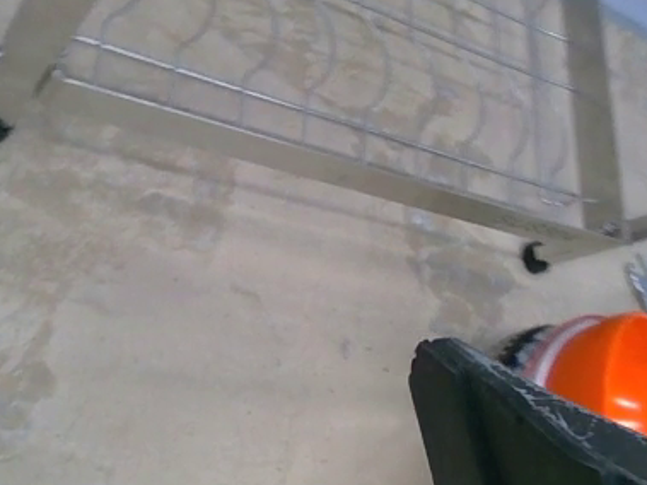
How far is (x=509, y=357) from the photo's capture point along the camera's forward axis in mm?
504

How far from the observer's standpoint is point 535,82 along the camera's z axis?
594 mm

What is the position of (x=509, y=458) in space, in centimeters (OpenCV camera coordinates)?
(2.7, 3.2, 11.3)

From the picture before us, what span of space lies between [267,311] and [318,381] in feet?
0.162

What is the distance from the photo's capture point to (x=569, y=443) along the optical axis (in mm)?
96

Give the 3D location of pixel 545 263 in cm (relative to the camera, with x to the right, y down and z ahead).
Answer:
(15.6, 1.5, 54.5)

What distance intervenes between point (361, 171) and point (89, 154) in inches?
5.36

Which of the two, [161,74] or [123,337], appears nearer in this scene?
[123,337]

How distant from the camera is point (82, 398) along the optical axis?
1.090 feet

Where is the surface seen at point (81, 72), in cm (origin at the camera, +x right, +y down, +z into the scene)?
(-12.6, -8.8, 36.6)

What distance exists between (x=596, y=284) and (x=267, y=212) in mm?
293

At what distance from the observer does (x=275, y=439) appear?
1.275 ft

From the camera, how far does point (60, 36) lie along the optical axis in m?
0.257

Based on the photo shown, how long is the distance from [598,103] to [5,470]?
42.2 cm

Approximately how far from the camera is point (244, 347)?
389 mm

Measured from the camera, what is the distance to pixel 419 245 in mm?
481

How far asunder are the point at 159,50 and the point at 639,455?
0.357 meters

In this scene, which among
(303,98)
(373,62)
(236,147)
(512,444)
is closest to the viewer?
(512,444)

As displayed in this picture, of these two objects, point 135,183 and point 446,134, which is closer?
point 135,183

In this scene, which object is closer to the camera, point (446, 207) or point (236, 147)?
point (236, 147)

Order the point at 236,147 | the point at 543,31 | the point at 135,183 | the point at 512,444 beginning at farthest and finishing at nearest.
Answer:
the point at 543,31
the point at 135,183
the point at 236,147
the point at 512,444

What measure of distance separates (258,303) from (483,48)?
29.1 centimetres

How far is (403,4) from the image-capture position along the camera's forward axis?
1.724 ft
